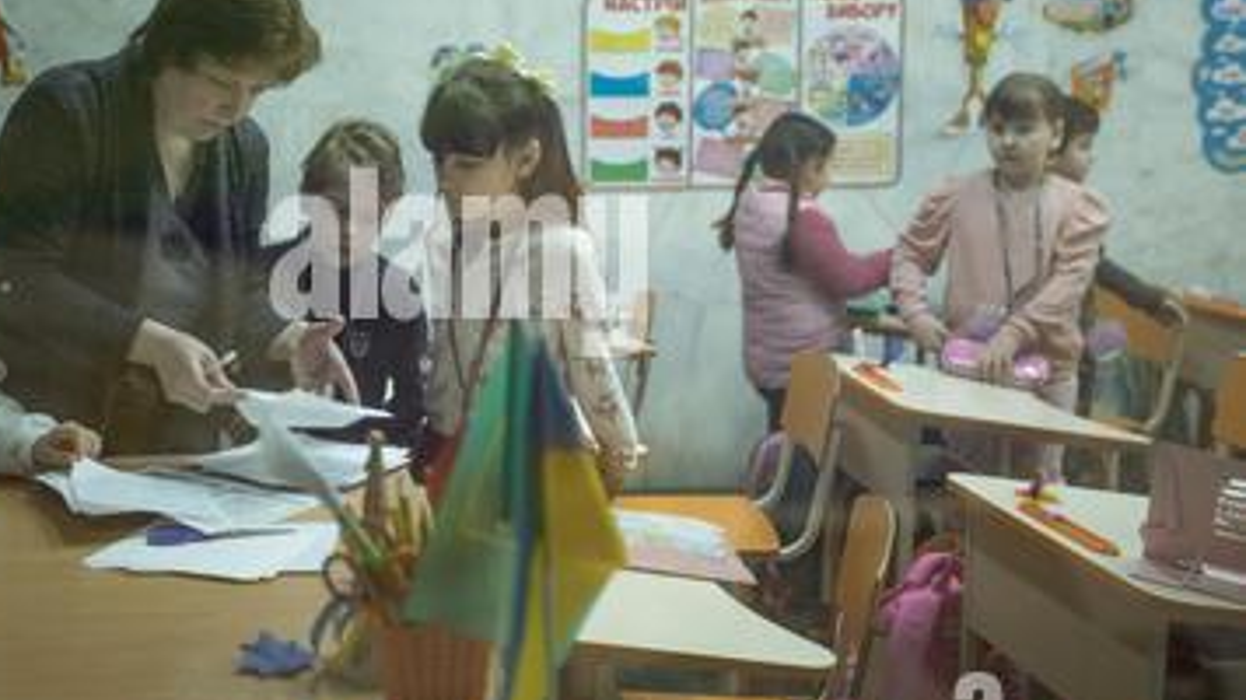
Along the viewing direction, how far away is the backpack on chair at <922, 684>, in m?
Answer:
3.47
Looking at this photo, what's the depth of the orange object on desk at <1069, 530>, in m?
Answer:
3.56
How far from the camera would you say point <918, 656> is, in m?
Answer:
3.50
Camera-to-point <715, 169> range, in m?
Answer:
3.36
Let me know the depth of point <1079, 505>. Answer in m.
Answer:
3.64
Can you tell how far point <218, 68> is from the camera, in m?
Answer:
3.33
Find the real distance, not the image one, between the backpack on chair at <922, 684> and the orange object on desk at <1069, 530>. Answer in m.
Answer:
0.35
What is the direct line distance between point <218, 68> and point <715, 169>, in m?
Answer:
0.75
